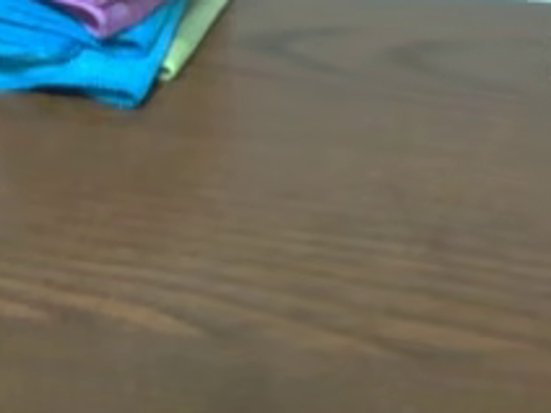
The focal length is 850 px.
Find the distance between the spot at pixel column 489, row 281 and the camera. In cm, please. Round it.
37

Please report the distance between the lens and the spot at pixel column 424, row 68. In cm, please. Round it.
52

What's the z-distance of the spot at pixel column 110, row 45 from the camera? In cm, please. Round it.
45

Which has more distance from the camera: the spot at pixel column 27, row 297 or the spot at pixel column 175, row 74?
spot at pixel column 175, row 74

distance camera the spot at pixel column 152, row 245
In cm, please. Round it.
37

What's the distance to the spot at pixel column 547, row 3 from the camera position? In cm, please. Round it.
61

